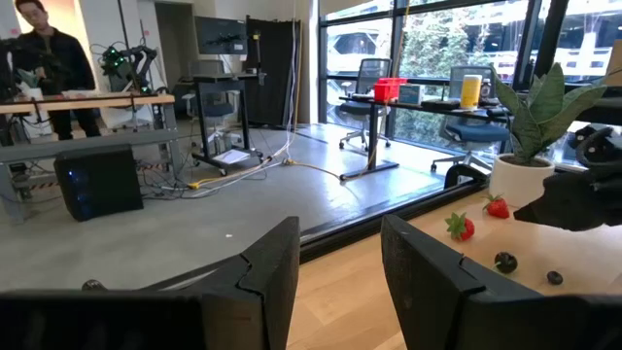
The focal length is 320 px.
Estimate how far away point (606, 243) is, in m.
0.448
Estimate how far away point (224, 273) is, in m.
0.067
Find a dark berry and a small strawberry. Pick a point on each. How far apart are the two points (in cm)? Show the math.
Dark berry: pixel (506, 262), depth ≈ 38.5 cm
Small strawberry: pixel (461, 228), depth ≈ 45.1 cm
Offset across the image ≈ 4.1 cm
Depth offset = 45.1 − 38.5 = 6.6 cm
Straight-line distance = √(offset across the image² + depth offset²) = √(4.1² + 6.6²) = 7.8 cm
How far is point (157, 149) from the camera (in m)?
3.018
